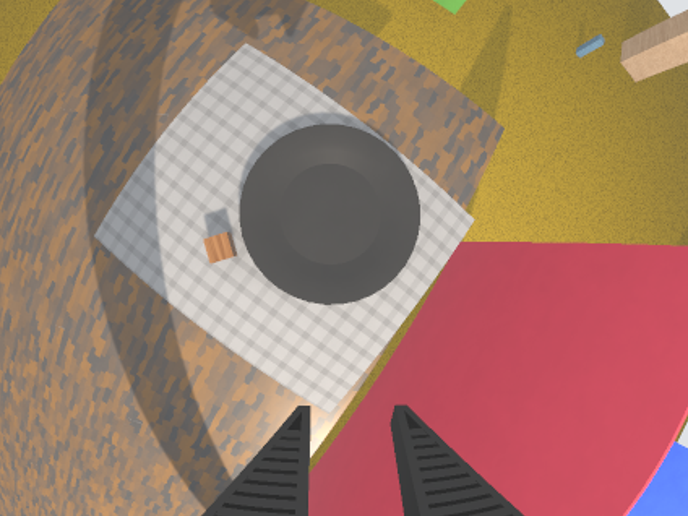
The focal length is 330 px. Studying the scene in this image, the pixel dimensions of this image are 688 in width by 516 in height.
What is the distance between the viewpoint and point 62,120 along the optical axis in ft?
1.11

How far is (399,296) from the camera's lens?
430 millimetres

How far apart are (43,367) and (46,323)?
80 millimetres

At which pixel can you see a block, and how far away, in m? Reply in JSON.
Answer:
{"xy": [219, 247], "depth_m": 0.361}

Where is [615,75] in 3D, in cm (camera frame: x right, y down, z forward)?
(179.9, -121.5, 138.9)

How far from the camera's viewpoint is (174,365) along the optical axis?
0.38 meters

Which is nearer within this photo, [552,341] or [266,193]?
[266,193]

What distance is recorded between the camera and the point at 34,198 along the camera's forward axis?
335 mm

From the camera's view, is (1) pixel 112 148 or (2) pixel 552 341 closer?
(1) pixel 112 148

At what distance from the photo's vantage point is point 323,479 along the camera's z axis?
102.8 cm

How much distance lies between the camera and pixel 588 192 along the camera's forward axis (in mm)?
1336

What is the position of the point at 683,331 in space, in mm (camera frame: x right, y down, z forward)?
(514, 103, 291)

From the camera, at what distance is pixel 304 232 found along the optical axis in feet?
1.32

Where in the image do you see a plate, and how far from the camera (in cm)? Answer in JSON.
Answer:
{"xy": [330, 215], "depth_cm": 40.7}

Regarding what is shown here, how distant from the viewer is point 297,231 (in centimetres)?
40.1

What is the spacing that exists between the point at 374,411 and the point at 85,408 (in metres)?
0.91

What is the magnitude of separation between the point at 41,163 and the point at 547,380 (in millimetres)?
956

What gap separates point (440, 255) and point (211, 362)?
34.2cm

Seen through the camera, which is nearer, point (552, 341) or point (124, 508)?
point (124, 508)
